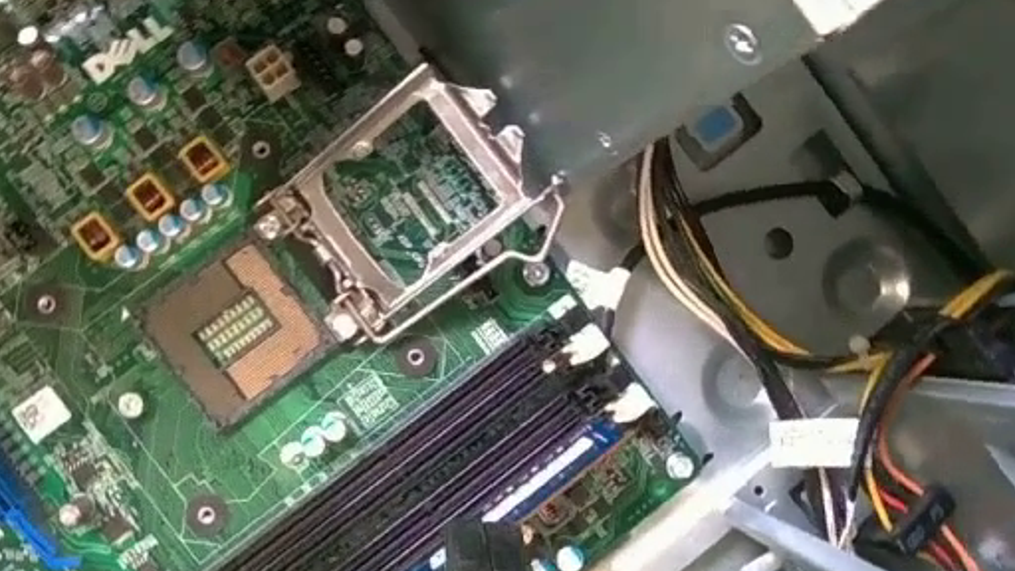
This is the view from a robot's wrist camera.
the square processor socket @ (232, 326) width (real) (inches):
1.5
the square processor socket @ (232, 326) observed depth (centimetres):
22.4
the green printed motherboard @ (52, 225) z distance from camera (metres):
0.221
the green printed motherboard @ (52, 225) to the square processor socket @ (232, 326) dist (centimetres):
5.8
